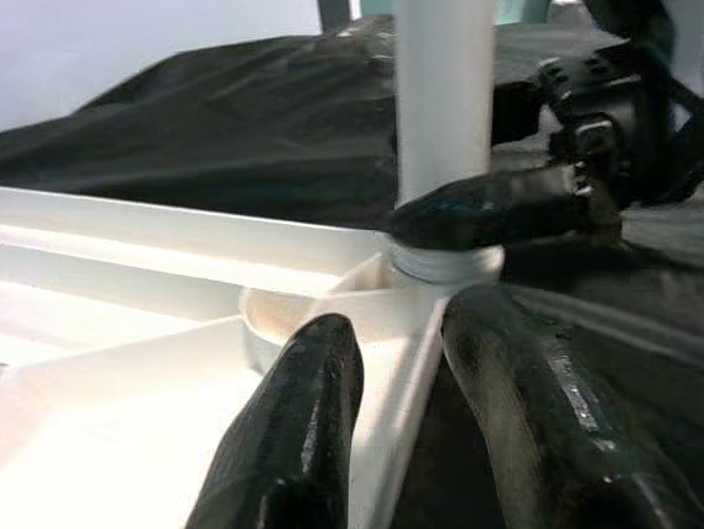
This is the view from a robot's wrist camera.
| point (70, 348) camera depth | 23.7 cm. |
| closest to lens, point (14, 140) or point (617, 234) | Point (617, 234). |
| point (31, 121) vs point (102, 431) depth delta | 31.5 cm. |
